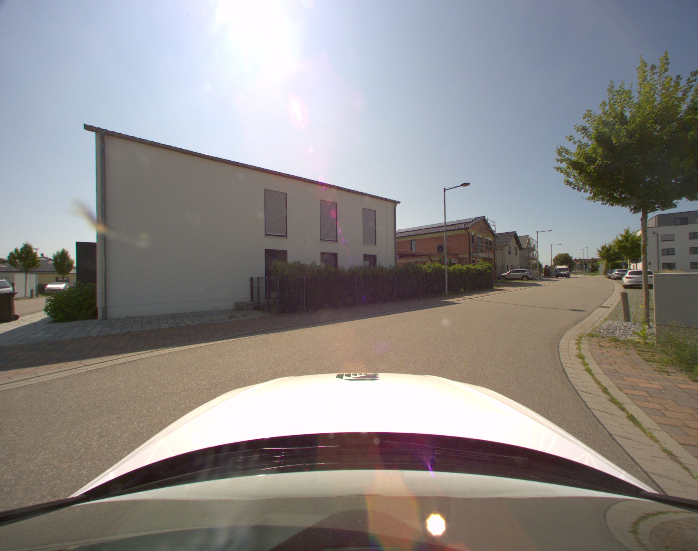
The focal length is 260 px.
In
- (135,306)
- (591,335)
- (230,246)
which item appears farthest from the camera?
(230,246)

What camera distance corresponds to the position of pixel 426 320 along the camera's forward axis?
26.7 ft

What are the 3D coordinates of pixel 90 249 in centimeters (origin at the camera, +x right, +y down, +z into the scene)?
(-1088, -99, 1078)

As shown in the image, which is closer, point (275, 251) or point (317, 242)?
point (275, 251)

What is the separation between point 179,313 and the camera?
9662 millimetres

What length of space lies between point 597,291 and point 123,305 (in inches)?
1019

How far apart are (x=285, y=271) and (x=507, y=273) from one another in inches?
1422

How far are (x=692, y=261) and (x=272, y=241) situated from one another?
7895 cm

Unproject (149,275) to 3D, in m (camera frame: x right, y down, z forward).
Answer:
(-7.13, 0.06, 9.13)

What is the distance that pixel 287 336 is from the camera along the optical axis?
6406mm

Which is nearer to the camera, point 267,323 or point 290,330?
point 290,330

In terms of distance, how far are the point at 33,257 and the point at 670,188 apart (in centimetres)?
4443

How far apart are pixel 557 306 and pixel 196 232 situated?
1487 centimetres

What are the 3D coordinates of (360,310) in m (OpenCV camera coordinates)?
(0.26, 1.38, 10.03)

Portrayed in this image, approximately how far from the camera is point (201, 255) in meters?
10.1

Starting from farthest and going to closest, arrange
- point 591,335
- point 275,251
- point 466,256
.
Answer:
point 466,256 > point 275,251 > point 591,335

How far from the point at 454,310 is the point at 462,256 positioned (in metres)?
19.7

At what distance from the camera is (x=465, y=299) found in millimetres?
13717

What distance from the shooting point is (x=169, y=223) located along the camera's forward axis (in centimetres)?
952

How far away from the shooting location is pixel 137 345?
548cm

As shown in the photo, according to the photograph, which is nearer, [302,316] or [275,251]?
[302,316]

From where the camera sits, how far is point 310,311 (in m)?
9.70

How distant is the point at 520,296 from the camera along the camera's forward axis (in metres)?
15.4
